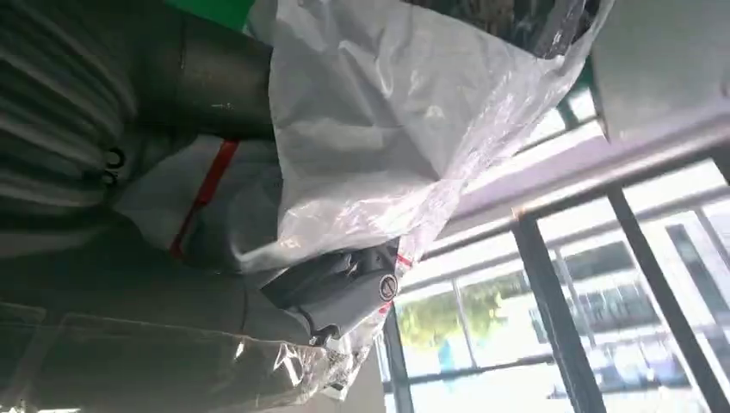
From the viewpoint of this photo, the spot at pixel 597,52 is 36.0 cm away.
